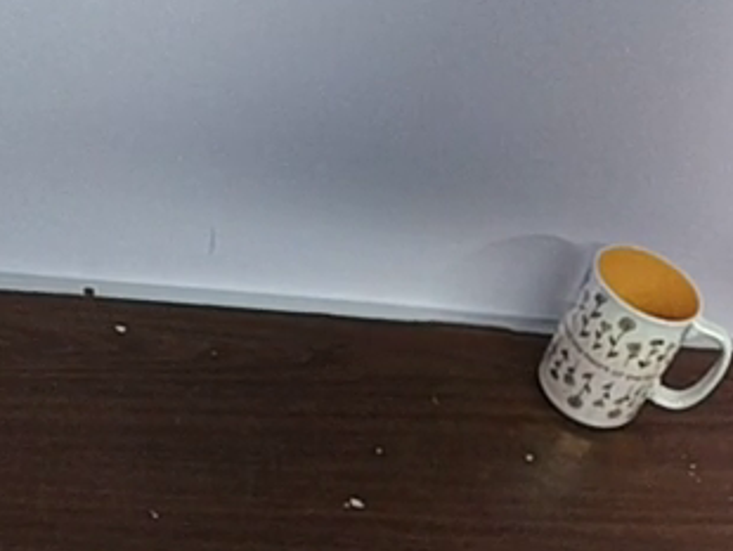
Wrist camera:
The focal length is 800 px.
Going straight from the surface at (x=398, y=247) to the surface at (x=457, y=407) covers 139mm.
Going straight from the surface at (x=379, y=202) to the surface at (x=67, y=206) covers 236mm.
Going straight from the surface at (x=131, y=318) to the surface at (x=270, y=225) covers 125mm.
